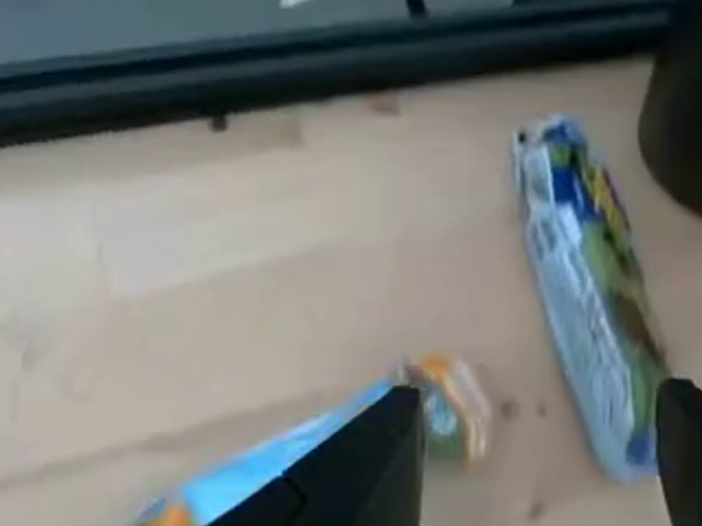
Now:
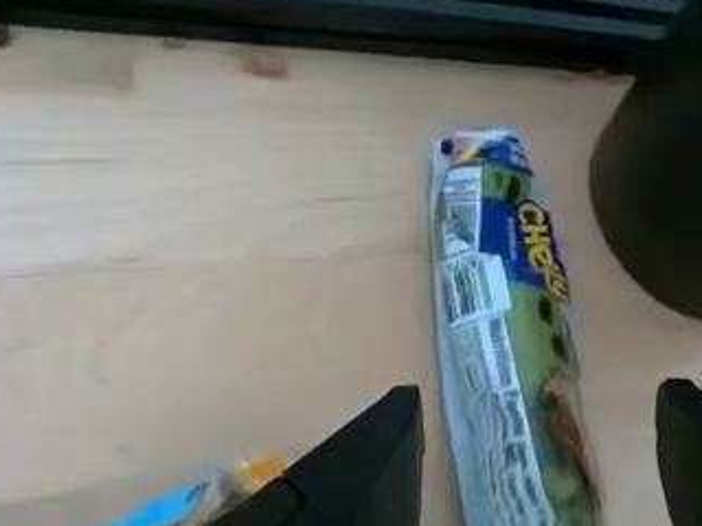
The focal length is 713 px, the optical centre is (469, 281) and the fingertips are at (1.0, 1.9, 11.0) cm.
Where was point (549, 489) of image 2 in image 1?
[624, 355]
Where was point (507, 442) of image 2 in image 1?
[591, 328]
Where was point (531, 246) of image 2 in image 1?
[595, 195]
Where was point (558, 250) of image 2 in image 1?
[617, 195]
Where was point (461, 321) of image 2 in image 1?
[550, 256]
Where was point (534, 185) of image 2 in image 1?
[590, 151]
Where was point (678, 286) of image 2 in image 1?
out of view
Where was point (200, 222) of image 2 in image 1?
[360, 218]
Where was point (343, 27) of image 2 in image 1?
[430, 68]
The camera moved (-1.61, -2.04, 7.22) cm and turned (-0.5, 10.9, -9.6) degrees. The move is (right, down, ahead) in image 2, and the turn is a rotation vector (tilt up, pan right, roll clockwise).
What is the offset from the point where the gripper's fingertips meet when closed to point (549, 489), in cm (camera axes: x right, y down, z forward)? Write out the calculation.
In image 1: (624, 355)
Lens distortion: small
With the camera's turn undone = (624, 355) rotated by (0.5, -10.9, 9.6) degrees = (473, 360)
Parallax in y = 360 - 489 = -129 px
Pixels from centre = 360 - 281 = 79 px
Depth = (focal length · move down - pixels from centre · move ahead) / parallax = (713 · (-2.04) - 79 · 7.22) / (-129) = (-1454.52 - 570.38) / (-129) = -2024.9 / (-129) = 15.7 cm
Right of the camera = (x - centre x) · depth / focal length = (549 - 469) · 15.7 / 713 = 1.8 cm
Down from the camera = (y - centre y) · depth / focal length = (489 - 281) · 15.7 / 713 = 4.6 cm
From the fingertips = (right, down, depth) - fingertips = (1.8, 4.6, 15.7) - (1.0, 1.9, 11.0) = (0.8, 2.7, 4.7) cm
Would the fingertips close on that exact spot? no
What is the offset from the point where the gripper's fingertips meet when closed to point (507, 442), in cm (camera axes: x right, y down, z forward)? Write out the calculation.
In image 1: (591, 328)
Lens distortion: small
With the camera's turn undone = (591, 328) rotated by (0.5, -10.9, 9.6) degrees = (446, 329)
Parallax in y = 329 - 442 = -113 px
Pixels from centre = 329 - 281 = 48 px
Depth = (focal length · move down - pixels from centre · move ahead) / parallax = (713 · (-2.04) - 48 · 7.22) / (-113) = (-1454.52 - 346.56) / (-113) = -1801.08 / (-113) = 15.9 cm
Right of the camera = (x - centre x) · depth / focal length = (507 - 469) · 15.9 / 713 = 0.8 cm
Down from the camera = (y - centre y) · depth / focal length = (442 - 281) · 15.9 / 713 = 3.6 cm
From the fingertips = (right, down, depth) - fingertips = (0.8, 3.6, 15.9) - (1.0, 1.9, 11.0) = (-0.2, 1.7, 4.9) cm
Would the fingertips close on that exact spot? no
